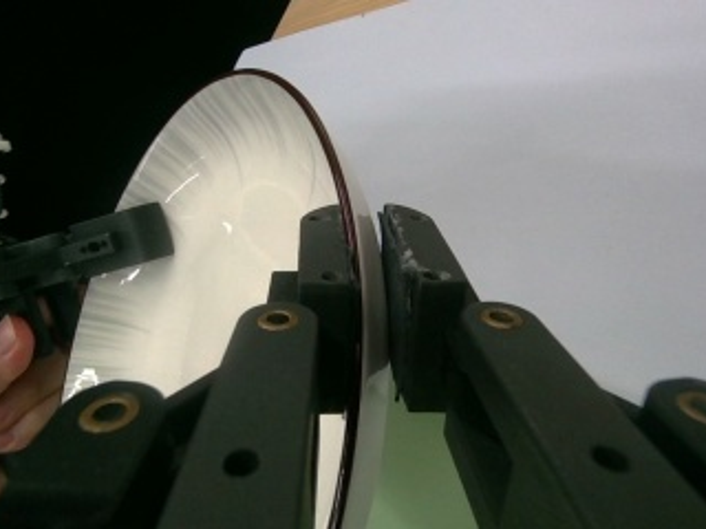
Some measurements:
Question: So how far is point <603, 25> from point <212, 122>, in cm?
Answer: 18.7cm.

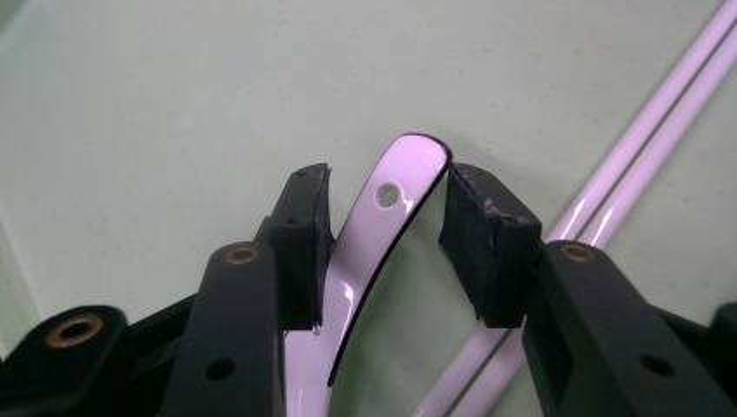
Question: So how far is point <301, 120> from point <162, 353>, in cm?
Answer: 9.2cm.

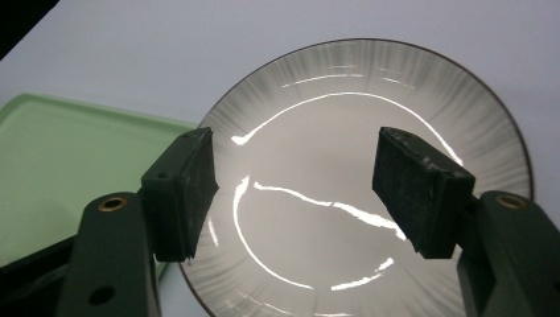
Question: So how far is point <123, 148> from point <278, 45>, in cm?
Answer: 16.9cm.

